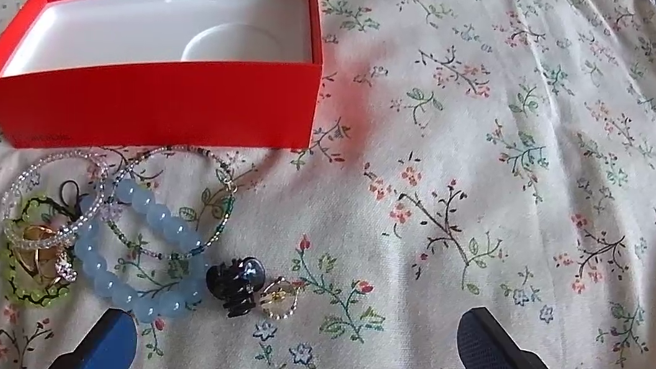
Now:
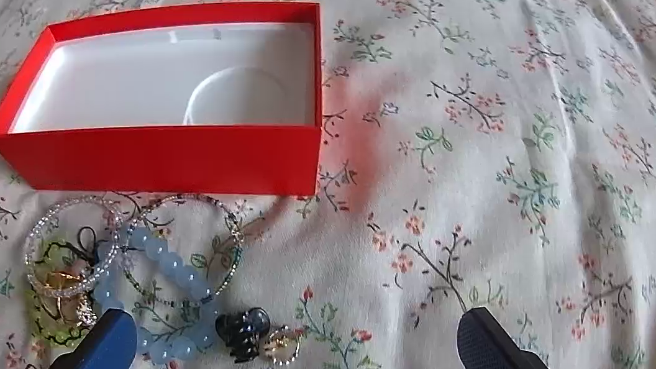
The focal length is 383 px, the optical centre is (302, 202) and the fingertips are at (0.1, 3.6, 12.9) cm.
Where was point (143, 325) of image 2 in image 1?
[127, 283]
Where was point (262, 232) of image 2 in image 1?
[256, 182]
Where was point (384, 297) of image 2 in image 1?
[384, 246]
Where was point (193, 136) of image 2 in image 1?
[189, 74]
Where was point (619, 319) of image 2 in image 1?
[615, 275]
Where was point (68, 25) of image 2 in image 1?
out of view
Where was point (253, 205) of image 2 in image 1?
[245, 157]
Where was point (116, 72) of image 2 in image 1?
[109, 27]
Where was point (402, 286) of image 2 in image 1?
[401, 236]
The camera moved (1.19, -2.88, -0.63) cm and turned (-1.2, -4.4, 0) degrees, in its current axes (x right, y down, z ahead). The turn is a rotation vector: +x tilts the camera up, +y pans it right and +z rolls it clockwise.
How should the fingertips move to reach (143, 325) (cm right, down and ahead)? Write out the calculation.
Match in image 1: (127, 283)
Lens distortion: too large to triangulate
Depth by eye ~ 17.2 cm
Right of the camera ~ -8.0 cm
Down from the camera ~ 6.1 cm
Offset = (right, down, depth) - fingertips = (-8.0, 6.1, 17.2) - (0.1, 3.6, 12.9) = (-8.1, 2.5, 4.3) cm
Between the fingers? no
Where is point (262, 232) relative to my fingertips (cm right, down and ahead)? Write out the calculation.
Match in image 1: (256, 182)
Lens distortion: small
With the camera's turn undone = (256, 182) rotated by (1.2, 4.4, 0) degrees = (286, 174)
Parallax in y = 174 - 232 = -58 px
Pixels from centre = 174 - 202 = -28 px
Depth = (focal length * move down - pixels from centre * move ahead) / parallax = (383 * (-2.88) - (-28) * (-0.63)) / (-58) = (-1103.04 - 17.64) / (-58) = -1120.68 / (-58) = 19.3 cm
Right of the camera = (x - centre x) * depth / focal length = (262 - 302) * 19.3 / 383 = -2.0 cm
Down from the camera = (y - centre y) * depth / focal length = (232 - 202) * 19.3 / 383 = 1.5 cm
Offset = (right, down, depth) - fingertips = (-2.0, 1.5, 19.3) - (0.1, 3.6, 12.9) = (-2.1, -2.1, 6.4) cm
Between the fingers? no
